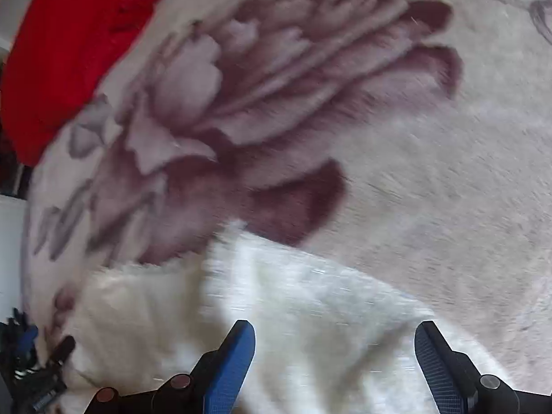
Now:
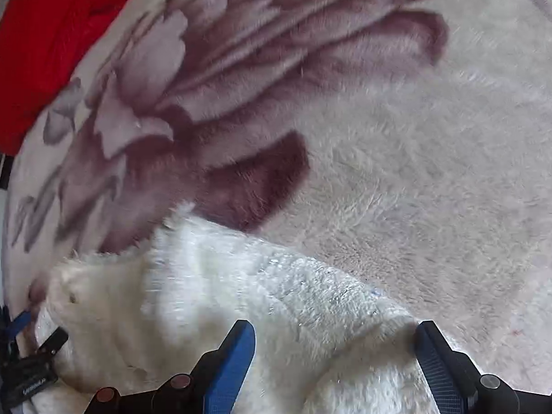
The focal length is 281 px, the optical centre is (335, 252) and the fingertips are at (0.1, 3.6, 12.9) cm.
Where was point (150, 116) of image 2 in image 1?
[187, 137]
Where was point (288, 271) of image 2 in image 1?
[331, 279]
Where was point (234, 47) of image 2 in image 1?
[270, 76]
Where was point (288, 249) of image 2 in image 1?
[329, 261]
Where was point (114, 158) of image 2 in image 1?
[151, 175]
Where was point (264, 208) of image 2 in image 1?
[307, 226]
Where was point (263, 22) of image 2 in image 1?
[294, 53]
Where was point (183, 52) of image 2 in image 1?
[217, 77]
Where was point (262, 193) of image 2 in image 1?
[305, 213]
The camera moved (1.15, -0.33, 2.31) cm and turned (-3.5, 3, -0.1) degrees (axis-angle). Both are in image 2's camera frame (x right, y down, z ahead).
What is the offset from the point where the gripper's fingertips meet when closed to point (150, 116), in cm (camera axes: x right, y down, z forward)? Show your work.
Same point in image 1: (187, 137)
Lens distortion: too large to triangulate
Depth ≈ 17.5 cm
Right of the camera ≈ -15.3 cm
Down from the camera ≈ -11.2 cm
Offset = (right, down, depth) − fingertips = (-15.3, -11.2, 17.5) − (0.1, 3.6, 12.9) = (-15.4, -14.8, 4.6) cm
Between the fingers? no
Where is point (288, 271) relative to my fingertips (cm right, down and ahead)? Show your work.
Same point in image 1: (331, 279)
Lens distortion: small
Without the rotation = (331, 279) rotated by (3.5, -3, 0.1) degrees = (316, 262)
Disparity in x = 316 − 288 = 28 px
Pixels from centre = 316 − 335 = -19 px
Depth = (focal length × move right − pixels from centre × move ahead) ÷ disparity = (281 × 1.15 − (-19) × 2.31) ÷ 28 = (323.15 − (-43.89)) ÷ 28 = 367.04 ÷ 28 = 13.1 cm
Right of the camera = (x − centre x) × depth ÷ focal length = (288 − 335) × 13.1 ÷ 281 = -2.2 cm
Down from the camera = (y − centre y) × depth ÷ focal length = (271 − 252) × 13.1 ÷ 281 = 0.9 cm
Offset = (right, down, depth) − fingertips = (-2.2, 0.9, 13.1) − (0.1, 3.6, 12.9) = (-2.3, -2.7, 0.2) cm
Between the fingers? no
